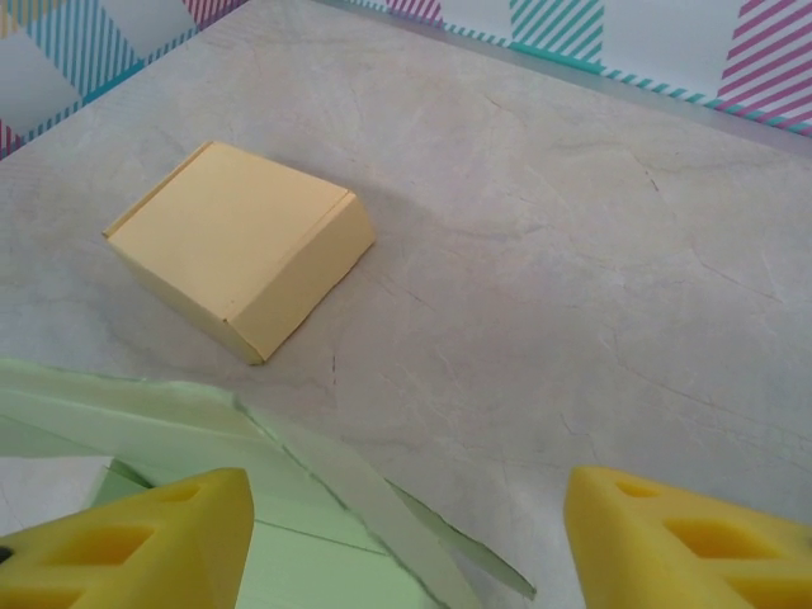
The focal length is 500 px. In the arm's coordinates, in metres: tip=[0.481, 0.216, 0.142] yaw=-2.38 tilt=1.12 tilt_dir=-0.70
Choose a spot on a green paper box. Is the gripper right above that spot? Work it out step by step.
Green paper box: pixel (345, 539)
Going straight down, the gripper lands at: (482, 589)
Offset right in the picture ≈ -0.056 m
Offset up in the picture ≈ 0.021 m
Picture right, in the arm's axes = (cos(yaw), sin(yaw)) = (cos(-2.38), sin(-2.38)) = (-0.724, -0.690)
Picture up, in the arm's axes = (-sin(yaw), cos(yaw)) = (0.690, -0.724)
Move = offset right × picture right + offset up × picture up = -0.056 × (-0.724, -0.690) + 0.021 × (0.690, -0.724) = (0.055, 0.023) m
Goal = tip + move = (0.481, 0.216) + (0.055, 0.023) = (0.536, 0.239) m
Distance to move = √(0.055² + 0.023²) = 0.060 m
Lined up (within 0.02 m)? 0.060 ≥ 0.02, so no
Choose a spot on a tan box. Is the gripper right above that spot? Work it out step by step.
Tan box: pixel (241, 240)
Going straight down, the gripper lands at: (482, 589)
Offset right in the picture ≈ -0.115 m
Offset up in the picture ≈ 0.175 m
Picture right, in the arm's axes = (cos(yaw), sin(yaw)) = (cos(-2.38), sin(-2.38)) = (-0.724, -0.690)
Picture up, in the arm's axes = (-sin(yaw), cos(yaw)) = (0.690, -0.724)
Move = offset right × picture right + offset up × picture up = -0.115 × (-0.724, -0.690) + 0.175 × (0.690, -0.724) = (0.204, -0.047) m
Goal = tip + move = (0.481, 0.216) + (0.204, -0.047) = (0.685, 0.169) m
Distance to move = √(0.204² + (-0.047)²) = 0.209 m
Lined up (within 0.02 m)? 0.209 ≥ 0.02, so no
